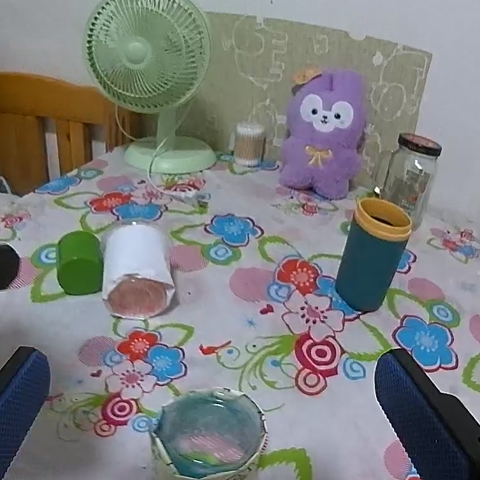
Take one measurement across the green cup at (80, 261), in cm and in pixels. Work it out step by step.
Physical span ≈ 6.6 cm
Endpoints: (80, 231), (80, 294)
Span in the image = 294 − 231 = 63 px
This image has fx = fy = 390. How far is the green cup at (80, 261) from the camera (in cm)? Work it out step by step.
Depth = focal length × physical span / span in the image = 390 × 6.6 / 63 = 40.9 cm
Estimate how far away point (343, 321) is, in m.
0.390
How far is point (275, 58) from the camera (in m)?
0.681
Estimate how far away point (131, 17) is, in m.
0.529
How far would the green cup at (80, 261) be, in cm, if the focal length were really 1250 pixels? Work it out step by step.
Depth = focal length × physical span / span in the image = 1250 × 6.6 / 63 = 131.0 cm
